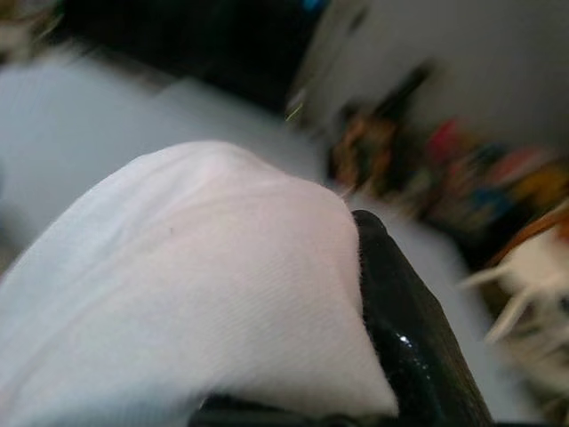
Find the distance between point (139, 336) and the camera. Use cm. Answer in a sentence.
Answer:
Point (139, 336) sits 7.2 cm from the camera.
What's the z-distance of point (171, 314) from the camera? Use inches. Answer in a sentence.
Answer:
The estimated depth of point (171, 314) from the camera is 2.9 in.
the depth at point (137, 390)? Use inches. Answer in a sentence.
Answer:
Point (137, 390) sits 2.7 in from the camera.
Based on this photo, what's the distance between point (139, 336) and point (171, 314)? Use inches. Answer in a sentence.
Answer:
Taking depth into account, point (139, 336) and point (171, 314) are 0.3 in apart.
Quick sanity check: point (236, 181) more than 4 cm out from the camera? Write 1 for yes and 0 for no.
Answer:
1
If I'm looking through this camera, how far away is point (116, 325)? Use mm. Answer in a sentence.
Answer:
The z-distance from the camera to point (116, 325) is 74 mm.
